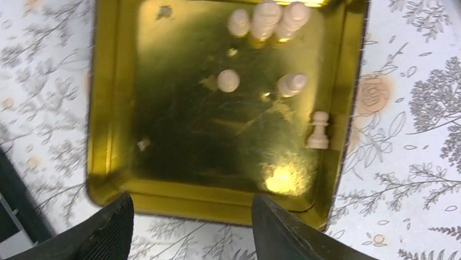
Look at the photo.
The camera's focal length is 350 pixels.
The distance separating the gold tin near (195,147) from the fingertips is 13 centimetres.
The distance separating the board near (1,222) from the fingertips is 22 centimetres.
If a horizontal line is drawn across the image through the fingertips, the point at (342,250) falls below it.
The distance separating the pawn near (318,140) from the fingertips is 14 centimetres.
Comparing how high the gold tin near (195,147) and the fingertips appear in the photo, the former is higher.
